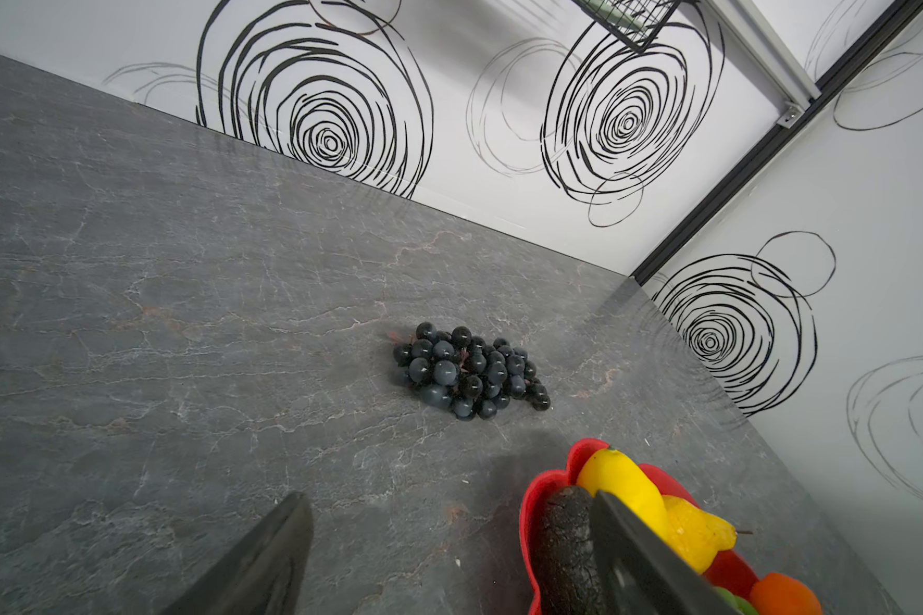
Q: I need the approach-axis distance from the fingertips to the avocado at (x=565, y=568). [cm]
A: roughly 6.2 cm
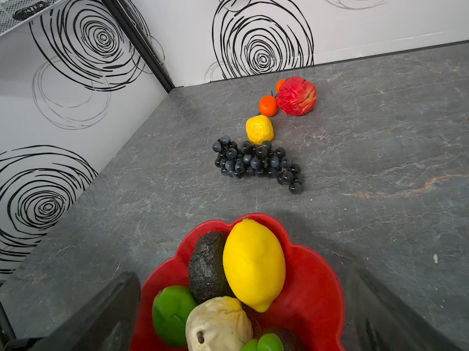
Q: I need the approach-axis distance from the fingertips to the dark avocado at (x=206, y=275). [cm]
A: roughly 10.9 cm
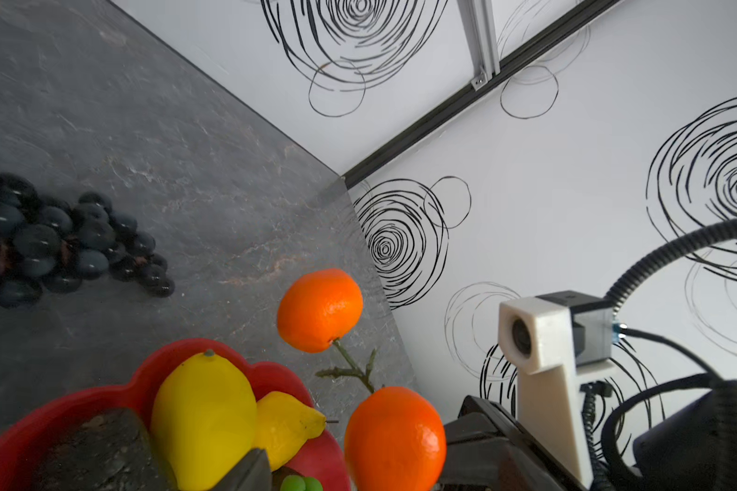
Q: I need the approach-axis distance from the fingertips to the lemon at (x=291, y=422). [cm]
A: roughly 11.3 cm
